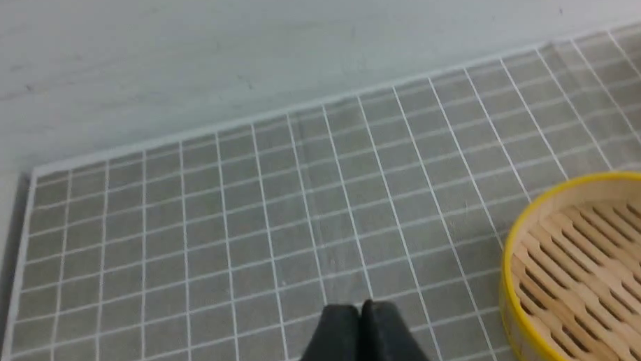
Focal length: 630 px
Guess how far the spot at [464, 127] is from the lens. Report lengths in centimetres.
77.8 cm
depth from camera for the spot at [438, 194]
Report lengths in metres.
0.721 m
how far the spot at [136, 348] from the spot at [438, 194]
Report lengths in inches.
14.5 in
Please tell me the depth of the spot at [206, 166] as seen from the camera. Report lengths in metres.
0.814 m
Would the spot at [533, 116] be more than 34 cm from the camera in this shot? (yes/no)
yes
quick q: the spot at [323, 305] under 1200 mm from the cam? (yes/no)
yes
